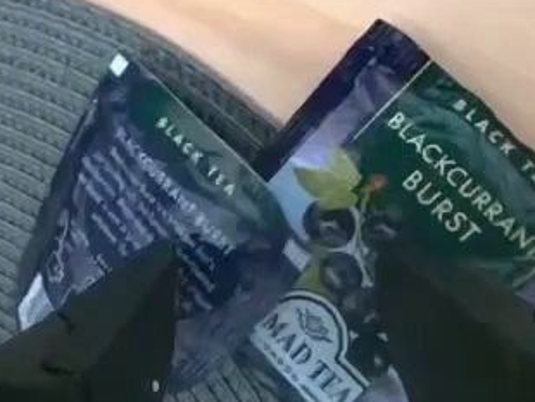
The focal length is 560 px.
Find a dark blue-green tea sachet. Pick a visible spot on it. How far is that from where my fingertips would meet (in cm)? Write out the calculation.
Where the fingertips would meet: at (286, 262), depth: about 10.9 cm
Dark blue-green tea sachet: at (399, 164), depth: about 10.2 cm
Ahead = object depth - fingertip depth = 10.2 - 10.9 = -0.7 cm
Right of the fingertips: about 2.0 cm
Down from the fingertips: about -1.9 cm
Straight-line distance = sqrt(ahead^2 + right^2 + down^2) = sqrt((-0.7)^2 + 2.0^2 + (-1.9)^2) = 2.8 cm
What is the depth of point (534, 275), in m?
0.10
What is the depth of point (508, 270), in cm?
9.7
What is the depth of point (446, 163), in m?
0.10
